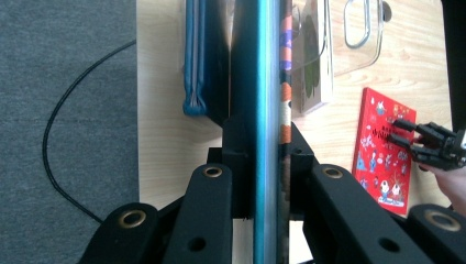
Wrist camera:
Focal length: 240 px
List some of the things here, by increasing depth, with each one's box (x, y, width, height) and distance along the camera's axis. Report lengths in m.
1. white box: [300, 4, 33, 110]; 0.327 m
2. clear plastic container: [292, 0, 92, 76]; 0.366 m
3. red notebook: [353, 88, 64, 127]; 0.509 m

